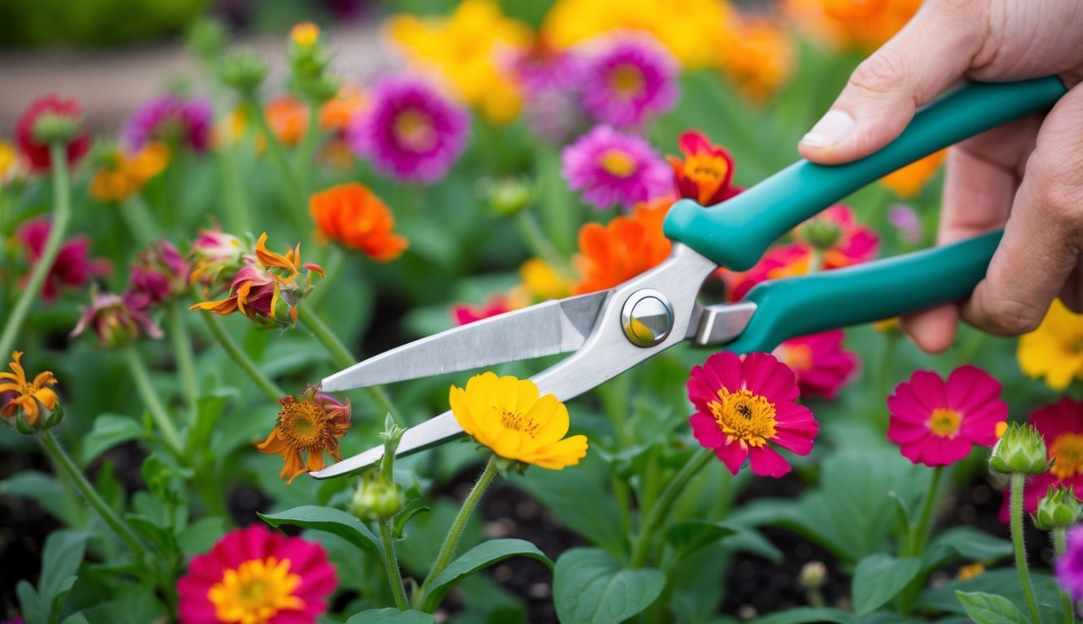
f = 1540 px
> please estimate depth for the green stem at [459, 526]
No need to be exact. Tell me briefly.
38 cm or so.
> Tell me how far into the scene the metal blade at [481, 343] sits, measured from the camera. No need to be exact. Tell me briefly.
About 39 cm.
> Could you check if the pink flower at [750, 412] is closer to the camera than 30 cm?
no
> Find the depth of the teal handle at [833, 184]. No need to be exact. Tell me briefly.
41 cm.
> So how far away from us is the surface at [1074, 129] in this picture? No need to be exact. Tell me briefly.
Approximately 41 cm.
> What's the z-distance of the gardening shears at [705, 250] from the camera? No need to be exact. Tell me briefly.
That's 41 cm.
